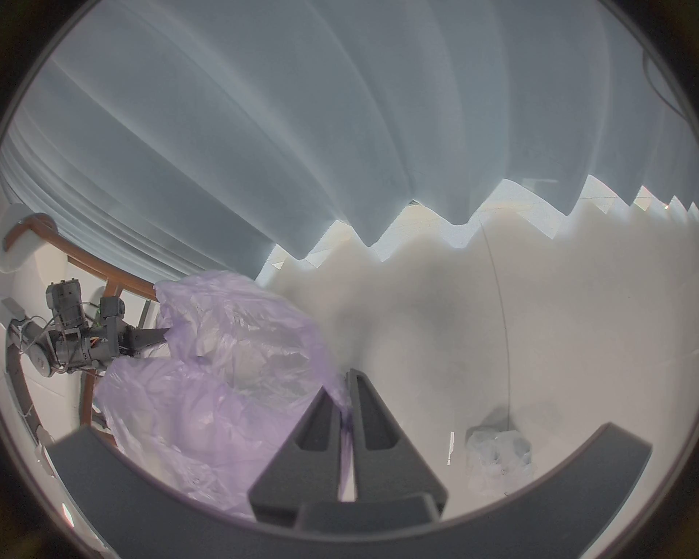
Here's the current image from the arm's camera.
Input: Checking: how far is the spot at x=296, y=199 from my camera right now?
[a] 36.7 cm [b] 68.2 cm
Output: a
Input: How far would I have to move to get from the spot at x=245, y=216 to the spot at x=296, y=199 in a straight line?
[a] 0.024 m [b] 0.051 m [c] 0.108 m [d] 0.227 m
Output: c
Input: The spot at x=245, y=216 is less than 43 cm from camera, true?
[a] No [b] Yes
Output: b
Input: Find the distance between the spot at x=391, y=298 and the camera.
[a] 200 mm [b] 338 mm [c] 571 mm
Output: b
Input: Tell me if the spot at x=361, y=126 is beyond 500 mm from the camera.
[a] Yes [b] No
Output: b
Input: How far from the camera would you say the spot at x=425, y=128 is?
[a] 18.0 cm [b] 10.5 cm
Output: a
